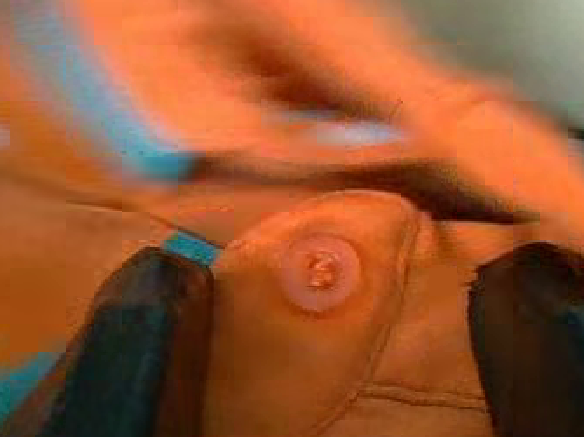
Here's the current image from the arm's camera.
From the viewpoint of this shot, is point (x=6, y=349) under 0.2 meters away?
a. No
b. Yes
b. Yes

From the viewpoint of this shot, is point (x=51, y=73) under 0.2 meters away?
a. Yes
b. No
a. Yes

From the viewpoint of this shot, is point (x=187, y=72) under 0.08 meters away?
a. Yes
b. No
b. No

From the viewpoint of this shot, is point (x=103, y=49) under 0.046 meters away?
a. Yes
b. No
b. No

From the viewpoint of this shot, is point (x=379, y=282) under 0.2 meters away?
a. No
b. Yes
b. Yes

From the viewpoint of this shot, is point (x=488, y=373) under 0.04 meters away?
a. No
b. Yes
a. No

